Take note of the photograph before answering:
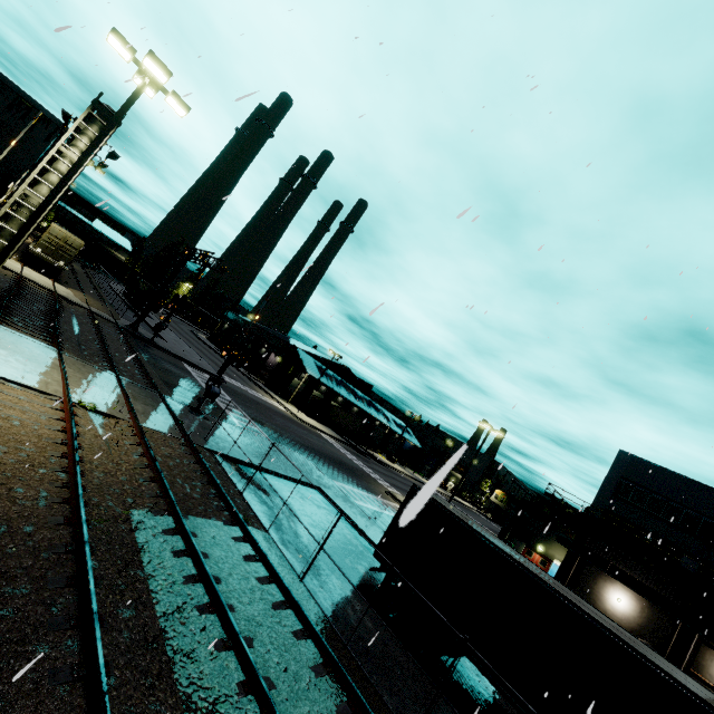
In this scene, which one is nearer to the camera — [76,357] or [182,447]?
[182,447]

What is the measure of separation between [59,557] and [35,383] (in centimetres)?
771

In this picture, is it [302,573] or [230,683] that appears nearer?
[230,683]

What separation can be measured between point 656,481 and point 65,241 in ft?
182

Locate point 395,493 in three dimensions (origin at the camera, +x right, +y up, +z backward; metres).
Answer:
(3.66, -13.00, -33.97)

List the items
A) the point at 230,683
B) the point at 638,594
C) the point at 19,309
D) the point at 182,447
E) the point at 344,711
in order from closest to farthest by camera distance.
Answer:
the point at 230,683, the point at 344,711, the point at 182,447, the point at 19,309, the point at 638,594

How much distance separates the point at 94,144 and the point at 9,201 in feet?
12.5

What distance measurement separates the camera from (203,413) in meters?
19.6

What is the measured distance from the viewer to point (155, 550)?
7477mm

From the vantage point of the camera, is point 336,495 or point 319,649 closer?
point 319,649

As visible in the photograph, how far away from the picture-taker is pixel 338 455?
36844 mm

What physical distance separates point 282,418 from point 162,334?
17.4 meters

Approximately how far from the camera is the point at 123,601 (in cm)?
582

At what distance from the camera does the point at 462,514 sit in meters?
13.0

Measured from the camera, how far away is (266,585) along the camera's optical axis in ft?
27.9

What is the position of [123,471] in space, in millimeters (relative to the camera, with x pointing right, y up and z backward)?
(-6281, -3073, -9594)

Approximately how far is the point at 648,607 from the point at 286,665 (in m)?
35.3

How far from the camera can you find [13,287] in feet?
67.5

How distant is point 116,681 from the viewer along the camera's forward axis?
464 centimetres

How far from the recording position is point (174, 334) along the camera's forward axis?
48.6 metres

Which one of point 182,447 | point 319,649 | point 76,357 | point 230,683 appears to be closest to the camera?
point 230,683

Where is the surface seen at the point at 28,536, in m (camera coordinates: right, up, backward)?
(-5.41, -2.95, -5.88)

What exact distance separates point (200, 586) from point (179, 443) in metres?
7.49
